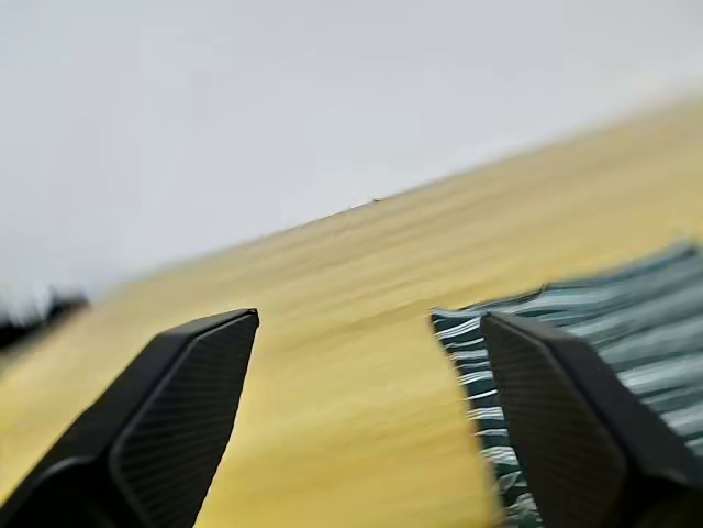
**Question:** Which is closest to the camera between the surface at (x=363, y=476) and the surface at (x=368, y=319)?
(a) the surface at (x=368, y=319)
(b) the surface at (x=363, y=476)
**Answer:** b

**Question:** How far is it from the surface at (x=368, y=319) over to the surface at (x=292, y=469)?
(a) 11.0 centimeters
(b) 18.3 centimeters
**Answer:** b

**Question:** Is the surface at (x=300, y=333) in excess of 20 centimeters from the lens?
(a) Yes
(b) No
**Answer:** a

**Question:** Please give distance of the surface at (x=353, y=460) from the surface at (x=300, y=333).
(a) 87.6 centimeters
(b) 51.6 centimeters
(c) 30.4 centimeters
(d) 17.9 centimeters
**Answer:** d

**Question:** the surface at (x=167, y=460) or the surface at (x=519, y=320) nearer to camera
(a) the surface at (x=167, y=460)
(b) the surface at (x=519, y=320)
**Answer:** a

**Question:** For this image, determine the depth of the surface at (x=292, y=469).
(a) 37.3 centimeters
(b) 16.2 centimeters
(c) 24.6 centimeters
**Answer:** c

**Question:** From where this photo was taken, how far away is the surface at (x=353, y=460)?
(a) 24.2 centimeters
(b) 50.1 centimeters
(c) 103.5 centimeters
**Answer:** a

**Question:** What's the straight distance from the surface at (x=363, y=476) over to the surface at (x=519, y=320)?
(a) 19.5 centimeters
(b) 38.7 centimeters
**Answer:** a

